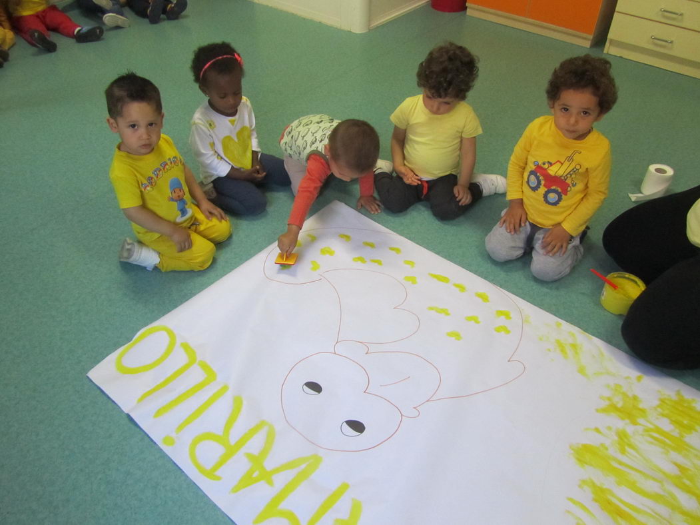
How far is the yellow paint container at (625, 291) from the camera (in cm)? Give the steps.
Opposite edges: (632, 274), (605, 309)
Real size ~ 10.8 cm
Size in the image = sqrt((632 - 605)**2 + (309 - 274)**2) = 44 px
Focal length ~ 510 px
Distance from the camera = focal length * real size / size in the image = 510 * 10.8 / 44 = 125.2 cm
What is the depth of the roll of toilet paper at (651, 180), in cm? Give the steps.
Opposite edges: (663, 164), (636, 202)
Real size ~ 14.4 cm
Size in the image = sqrt((663 - 636)**2 + (202 - 164)**2) = 47 px
Distance from the camera = focal length * real size / size in the image = 510 * 14.4 / 47 = 156.3 cm
